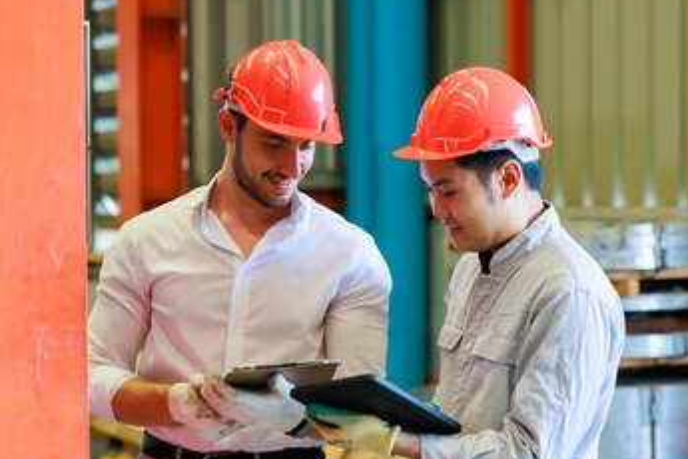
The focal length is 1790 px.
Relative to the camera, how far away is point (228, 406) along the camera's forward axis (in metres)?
3.67

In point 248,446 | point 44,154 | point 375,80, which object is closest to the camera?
point 44,154

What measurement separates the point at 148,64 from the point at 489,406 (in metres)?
8.17

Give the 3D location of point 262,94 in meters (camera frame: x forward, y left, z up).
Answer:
(4.10, 0.19, 0.31)

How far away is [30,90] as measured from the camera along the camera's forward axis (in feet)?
10.8

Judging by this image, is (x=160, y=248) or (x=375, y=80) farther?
(x=375, y=80)

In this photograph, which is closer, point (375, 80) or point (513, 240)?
point (513, 240)

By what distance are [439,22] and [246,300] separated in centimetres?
803

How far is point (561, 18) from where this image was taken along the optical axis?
1104cm

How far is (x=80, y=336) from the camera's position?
11.0 ft

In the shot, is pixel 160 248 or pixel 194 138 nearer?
pixel 160 248

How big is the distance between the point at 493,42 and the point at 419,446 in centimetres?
823

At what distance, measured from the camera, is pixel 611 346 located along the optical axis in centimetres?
372

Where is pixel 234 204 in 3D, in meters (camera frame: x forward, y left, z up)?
(4.20, 0.26, 0.06)

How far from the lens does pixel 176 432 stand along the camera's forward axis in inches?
158

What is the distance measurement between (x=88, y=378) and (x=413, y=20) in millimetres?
7938

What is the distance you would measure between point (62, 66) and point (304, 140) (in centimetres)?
89

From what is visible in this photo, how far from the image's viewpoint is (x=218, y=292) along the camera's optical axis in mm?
4113

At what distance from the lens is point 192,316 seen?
13.5 feet

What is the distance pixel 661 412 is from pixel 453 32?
4.78m

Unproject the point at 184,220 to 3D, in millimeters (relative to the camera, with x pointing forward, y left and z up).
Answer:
(4166, 369, 20)

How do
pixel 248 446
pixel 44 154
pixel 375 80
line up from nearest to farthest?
pixel 44 154 → pixel 248 446 → pixel 375 80

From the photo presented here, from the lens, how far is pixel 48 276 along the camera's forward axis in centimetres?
332
